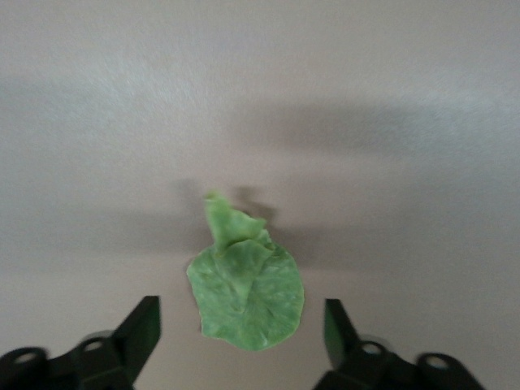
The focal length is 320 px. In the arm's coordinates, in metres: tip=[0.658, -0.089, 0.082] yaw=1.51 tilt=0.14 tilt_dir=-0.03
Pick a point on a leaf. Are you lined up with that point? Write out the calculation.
Leaf: at (244, 289)
Going straight down, the gripper lands at: (248, 261)
Gap right in the picture ~ -0.004 m
Gap up in the picture ~ -0.026 m
Picture right, in the arm's axes = (cos(yaw), sin(yaw)) = (cos(1.51), sin(1.51)) = (0.061, 0.998)
Picture up, in the arm's axes = (-sin(yaw), cos(yaw)) = (-0.998, 0.061)
Move = gap right * picture right + gap up * picture up = -0.004 * (0.061, 0.998) + (-0.026) * (-0.998, 0.061) = (0.026, -0.006) m
New position = tip + move = (0.658, -0.089) + (0.026, -0.006) = (0.684, -0.095) m
Length of the move = sqrt(0.026**2 + (-0.006)**2) = 0.027 m
Lined up (within 0.02 m)? 0.027 >= 0.02, so no
